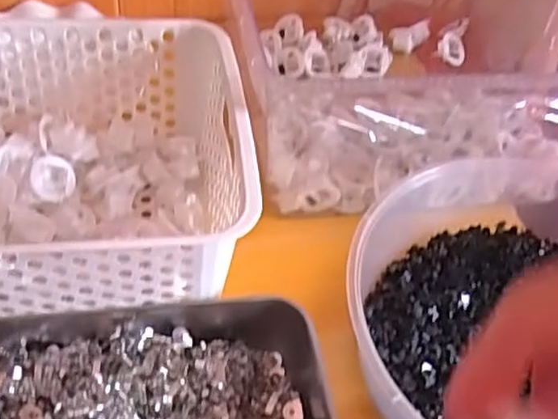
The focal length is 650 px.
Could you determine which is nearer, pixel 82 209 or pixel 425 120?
pixel 82 209

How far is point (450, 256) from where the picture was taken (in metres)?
0.462

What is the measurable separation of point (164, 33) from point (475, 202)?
0.907ft

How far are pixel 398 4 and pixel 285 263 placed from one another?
351mm

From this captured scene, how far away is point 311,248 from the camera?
0.503 m

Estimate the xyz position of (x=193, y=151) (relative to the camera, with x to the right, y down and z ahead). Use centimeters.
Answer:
(-6.8, -4.6, 51.6)

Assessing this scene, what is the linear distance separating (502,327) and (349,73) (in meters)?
0.440

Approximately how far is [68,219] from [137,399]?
5.70 inches

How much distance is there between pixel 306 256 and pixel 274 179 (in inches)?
2.58

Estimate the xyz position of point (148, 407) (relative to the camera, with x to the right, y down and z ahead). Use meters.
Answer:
(-0.074, 0.112, 0.360)

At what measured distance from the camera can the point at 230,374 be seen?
38.8cm

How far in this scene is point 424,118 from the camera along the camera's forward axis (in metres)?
0.563

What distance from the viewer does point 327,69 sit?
2.069ft

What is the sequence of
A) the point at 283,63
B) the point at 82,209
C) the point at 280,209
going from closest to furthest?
1. the point at 82,209
2. the point at 280,209
3. the point at 283,63

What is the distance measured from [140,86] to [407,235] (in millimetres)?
230

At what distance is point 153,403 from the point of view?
0.363 metres

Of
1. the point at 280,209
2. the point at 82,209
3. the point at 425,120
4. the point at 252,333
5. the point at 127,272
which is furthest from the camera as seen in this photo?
the point at 425,120

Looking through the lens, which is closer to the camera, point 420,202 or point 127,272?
point 127,272

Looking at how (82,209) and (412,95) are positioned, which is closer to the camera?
(82,209)

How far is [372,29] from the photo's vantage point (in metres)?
0.663

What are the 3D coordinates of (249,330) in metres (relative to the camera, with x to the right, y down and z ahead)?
(-0.019, 0.076, 0.406)

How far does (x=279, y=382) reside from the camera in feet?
1.318

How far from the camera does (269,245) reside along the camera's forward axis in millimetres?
503
